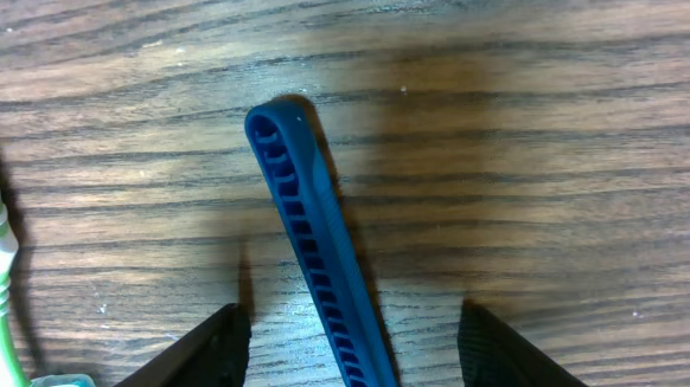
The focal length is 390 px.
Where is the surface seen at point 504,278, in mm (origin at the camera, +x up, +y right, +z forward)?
(-20, 38, 92)

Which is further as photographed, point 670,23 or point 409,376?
point 409,376

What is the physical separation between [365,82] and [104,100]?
0.186 feet

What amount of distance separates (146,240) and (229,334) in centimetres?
3.2

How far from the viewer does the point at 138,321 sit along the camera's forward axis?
0.338 feet

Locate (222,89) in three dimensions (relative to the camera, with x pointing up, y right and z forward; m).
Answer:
(0.022, -0.026, 0.081)

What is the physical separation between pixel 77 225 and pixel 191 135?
3.9 cm

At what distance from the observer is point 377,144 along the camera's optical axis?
83mm

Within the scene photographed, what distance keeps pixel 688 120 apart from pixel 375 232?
6.9cm

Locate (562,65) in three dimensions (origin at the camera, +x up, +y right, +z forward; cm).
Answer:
(2.5, 4.3, 7.5)

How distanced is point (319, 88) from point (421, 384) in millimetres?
82

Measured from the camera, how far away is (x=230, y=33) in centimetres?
7.7

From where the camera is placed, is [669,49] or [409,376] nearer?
[669,49]

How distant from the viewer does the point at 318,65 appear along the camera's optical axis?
0.08 metres

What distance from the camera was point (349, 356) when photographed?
97mm

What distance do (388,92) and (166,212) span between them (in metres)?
0.06

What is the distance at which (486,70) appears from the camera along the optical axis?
0.08 meters

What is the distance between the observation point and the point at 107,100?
8.3cm

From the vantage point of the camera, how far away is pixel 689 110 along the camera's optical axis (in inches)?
3.00

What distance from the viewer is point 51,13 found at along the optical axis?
0.08 metres

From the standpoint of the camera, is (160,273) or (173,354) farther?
(160,273)
